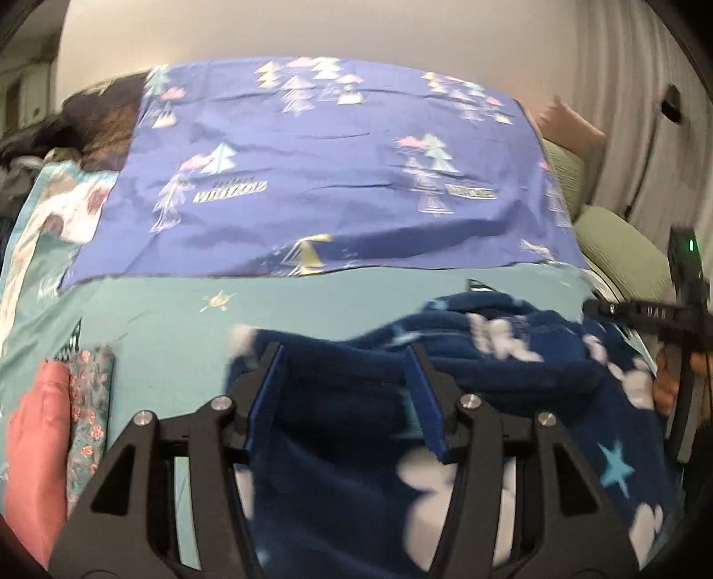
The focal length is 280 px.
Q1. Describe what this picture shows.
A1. A gripper's jaws hold up a piece of fabric over a bed with several cloths on it, while a hand holds another device on the right.

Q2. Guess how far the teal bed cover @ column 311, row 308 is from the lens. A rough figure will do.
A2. 28 cm from the camera.

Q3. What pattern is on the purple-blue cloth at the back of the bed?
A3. It is printed with small clusters of pale trees, pink cloud-like shapes and some lettering.

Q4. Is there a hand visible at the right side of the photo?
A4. Yes, part of a hand shows at the right edge, holding a dark device.

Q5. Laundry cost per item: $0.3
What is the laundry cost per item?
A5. $0.3 per item

